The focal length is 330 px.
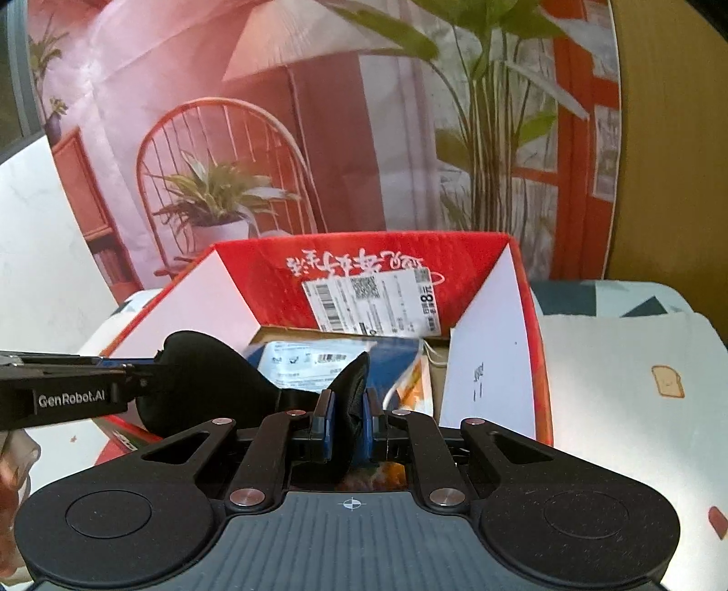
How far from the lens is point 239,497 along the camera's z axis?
0.056m

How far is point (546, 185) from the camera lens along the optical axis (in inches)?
16.99

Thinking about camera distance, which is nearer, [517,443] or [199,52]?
[517,443]

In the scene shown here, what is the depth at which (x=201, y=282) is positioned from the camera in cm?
33.9

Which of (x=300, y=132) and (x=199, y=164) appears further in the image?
(x=199, y=164)

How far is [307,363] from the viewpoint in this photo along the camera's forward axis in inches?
13.45

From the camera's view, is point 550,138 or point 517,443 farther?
point 550,138

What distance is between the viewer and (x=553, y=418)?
10.06 inches

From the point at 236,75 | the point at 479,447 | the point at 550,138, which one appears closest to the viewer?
the point at 479,447

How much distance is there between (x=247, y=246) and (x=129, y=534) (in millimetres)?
334

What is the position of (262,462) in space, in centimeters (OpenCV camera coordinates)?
(-1.9, 3.2, 6.8)

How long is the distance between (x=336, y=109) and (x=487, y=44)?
9.82 inches

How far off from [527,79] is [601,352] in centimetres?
37.5

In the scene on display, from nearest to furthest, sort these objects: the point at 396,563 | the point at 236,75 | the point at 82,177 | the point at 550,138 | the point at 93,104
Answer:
1. the point at 396,563
2. the point at 550,138
3. the point at 236,75
4. the point at 93,104
5. the point at 82,177

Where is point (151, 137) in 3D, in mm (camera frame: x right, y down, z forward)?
(-398, -362, 533)

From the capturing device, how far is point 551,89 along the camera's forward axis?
1.108ft

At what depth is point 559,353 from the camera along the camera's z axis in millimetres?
313

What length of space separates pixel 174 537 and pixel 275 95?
0.570m

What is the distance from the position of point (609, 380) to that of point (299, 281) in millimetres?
342

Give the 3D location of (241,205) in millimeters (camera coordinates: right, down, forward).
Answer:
(-203, -210, 599)

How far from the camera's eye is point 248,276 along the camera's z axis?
14.57 inches

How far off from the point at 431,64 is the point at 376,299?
1.149ft

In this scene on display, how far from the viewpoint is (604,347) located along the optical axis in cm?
30.1
